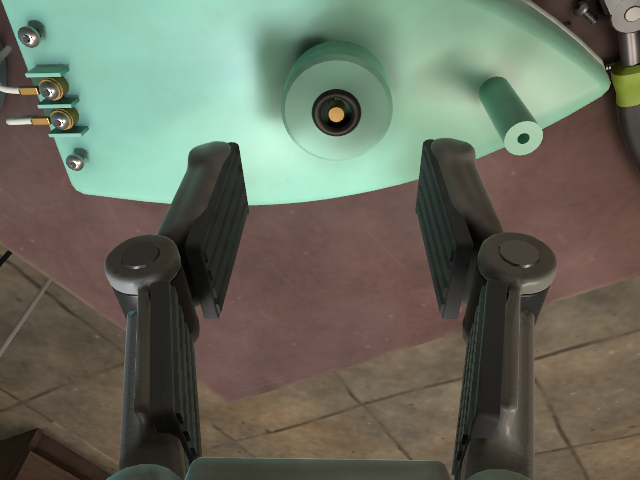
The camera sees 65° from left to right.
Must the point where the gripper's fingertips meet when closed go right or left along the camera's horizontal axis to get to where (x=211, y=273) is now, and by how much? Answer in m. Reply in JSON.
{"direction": "left", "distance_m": 0.027}

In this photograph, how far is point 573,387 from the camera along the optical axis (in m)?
1.151

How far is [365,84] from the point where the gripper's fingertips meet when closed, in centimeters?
5.1

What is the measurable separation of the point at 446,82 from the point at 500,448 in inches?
5.32

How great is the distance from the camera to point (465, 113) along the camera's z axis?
0.185 m

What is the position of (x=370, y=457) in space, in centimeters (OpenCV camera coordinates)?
(14.1, 60.6, 140.1)

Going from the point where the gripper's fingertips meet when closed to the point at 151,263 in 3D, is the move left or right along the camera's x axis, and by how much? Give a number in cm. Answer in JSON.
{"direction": "left", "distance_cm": 3.7}

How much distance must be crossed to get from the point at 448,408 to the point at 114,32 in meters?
1.225

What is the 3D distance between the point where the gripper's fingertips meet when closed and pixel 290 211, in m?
0.130

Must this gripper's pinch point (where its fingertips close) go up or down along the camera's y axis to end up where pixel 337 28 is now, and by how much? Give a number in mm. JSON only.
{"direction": "up", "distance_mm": 62}

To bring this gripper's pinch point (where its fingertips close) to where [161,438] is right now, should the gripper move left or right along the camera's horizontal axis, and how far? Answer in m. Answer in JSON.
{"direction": "left", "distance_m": 0.028}

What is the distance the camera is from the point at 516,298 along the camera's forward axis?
0.092 metres

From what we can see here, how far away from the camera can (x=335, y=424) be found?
1305mm

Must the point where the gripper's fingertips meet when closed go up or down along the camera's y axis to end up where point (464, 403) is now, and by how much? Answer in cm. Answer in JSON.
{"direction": "down", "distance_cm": 3.9}

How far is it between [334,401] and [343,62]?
46.17 inches

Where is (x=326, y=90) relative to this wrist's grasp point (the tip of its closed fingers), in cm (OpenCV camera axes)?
(-0.1, -3.9, 2.9)

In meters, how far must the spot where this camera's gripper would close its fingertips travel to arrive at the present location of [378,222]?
0.133

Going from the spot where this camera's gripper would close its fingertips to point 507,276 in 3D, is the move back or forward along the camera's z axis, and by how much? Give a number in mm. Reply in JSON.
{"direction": "back", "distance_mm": 40}

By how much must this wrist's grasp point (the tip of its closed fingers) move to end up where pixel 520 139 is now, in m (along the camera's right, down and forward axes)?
(0.058, -0.021, 0.016)

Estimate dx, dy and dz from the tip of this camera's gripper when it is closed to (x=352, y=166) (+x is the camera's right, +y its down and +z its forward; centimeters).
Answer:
(1.0, -2.0, 6.5)
